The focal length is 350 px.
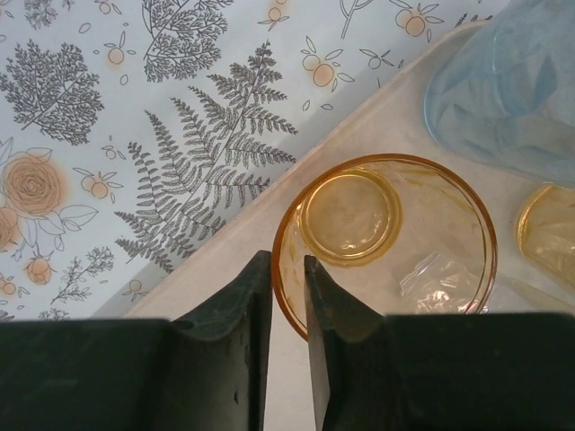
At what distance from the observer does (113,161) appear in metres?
0.22

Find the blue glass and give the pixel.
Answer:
(511, 81)

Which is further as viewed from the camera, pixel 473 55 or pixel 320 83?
pixel 320 83

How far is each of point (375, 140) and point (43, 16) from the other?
0.671ft

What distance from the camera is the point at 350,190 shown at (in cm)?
21.1

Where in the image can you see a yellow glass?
[548,233]

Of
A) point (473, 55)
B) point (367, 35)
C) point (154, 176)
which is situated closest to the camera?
point (473, 55)

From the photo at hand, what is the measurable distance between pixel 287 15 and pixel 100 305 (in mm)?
220

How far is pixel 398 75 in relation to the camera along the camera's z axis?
191mm

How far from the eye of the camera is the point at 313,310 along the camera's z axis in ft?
0.31

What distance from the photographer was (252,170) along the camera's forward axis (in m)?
0.22

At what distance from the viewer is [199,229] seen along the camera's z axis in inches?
8.84

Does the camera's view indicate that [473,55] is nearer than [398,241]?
Yes

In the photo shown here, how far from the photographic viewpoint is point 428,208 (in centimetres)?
21.5

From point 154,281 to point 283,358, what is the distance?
0.10 meters

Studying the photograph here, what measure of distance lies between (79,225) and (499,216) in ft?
0.87

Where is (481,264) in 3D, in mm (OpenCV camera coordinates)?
(126, 31, 223)

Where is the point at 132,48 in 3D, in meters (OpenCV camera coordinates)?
(-0.088, -0.098, 0.203)

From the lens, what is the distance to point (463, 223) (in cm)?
21.6

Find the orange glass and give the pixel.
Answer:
(431,233)
